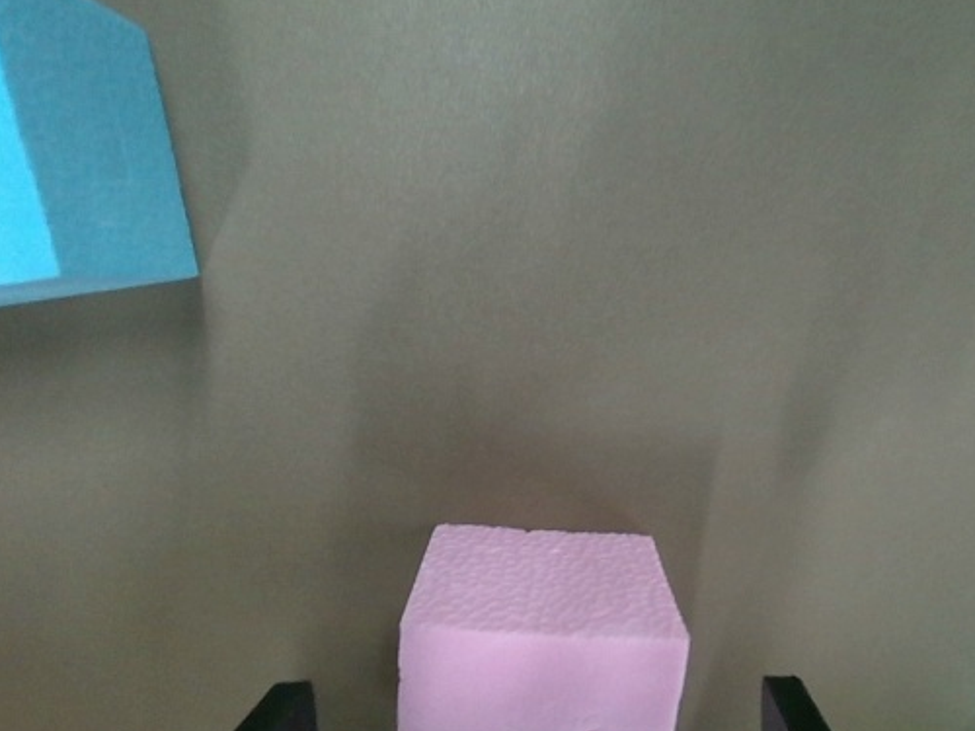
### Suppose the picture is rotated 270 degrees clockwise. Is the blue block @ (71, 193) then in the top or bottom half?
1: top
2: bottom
2

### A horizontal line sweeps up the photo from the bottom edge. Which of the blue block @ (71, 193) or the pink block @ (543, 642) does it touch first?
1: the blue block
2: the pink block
2

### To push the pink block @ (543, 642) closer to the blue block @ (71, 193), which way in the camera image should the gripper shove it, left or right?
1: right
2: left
2

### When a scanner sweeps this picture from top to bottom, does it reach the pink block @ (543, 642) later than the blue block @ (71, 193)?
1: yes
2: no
1

